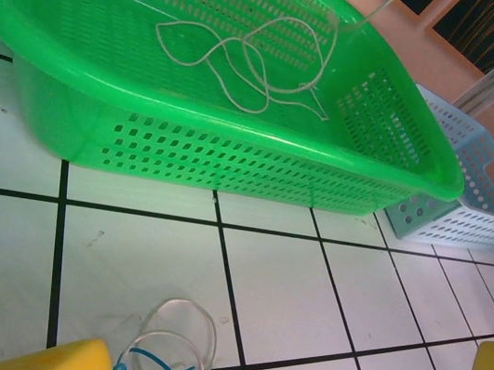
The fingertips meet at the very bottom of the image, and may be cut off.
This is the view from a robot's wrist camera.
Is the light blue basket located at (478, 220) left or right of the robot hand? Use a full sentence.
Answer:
To bring the tool in line with the light blue basket located at (478, 220), nudge it right.
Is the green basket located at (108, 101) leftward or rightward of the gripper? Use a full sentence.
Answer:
From the hand's current position, the green basket located at (108, 101) is to the left.
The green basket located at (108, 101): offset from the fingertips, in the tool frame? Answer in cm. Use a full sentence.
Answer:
In the gripper frame, the offset from the fingertips to the green basket located at (108, 101) is 7.0 centimetres to the left, 5.2 centimetres up and 7.7 centimetres forward.
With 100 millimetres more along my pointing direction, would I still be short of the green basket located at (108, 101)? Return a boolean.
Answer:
False
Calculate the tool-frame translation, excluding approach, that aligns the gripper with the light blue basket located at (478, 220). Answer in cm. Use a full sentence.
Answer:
Aligning the claw with the light blue basket located at (478, 220) in the tool frame takes 20.7 centimetres to the right and 10.0 centimetres down.
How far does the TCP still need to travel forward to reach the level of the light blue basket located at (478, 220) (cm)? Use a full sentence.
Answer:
The approach-axis offset between the TCP and the light blue basket located at (478, 220) is 29.1 centimetres.
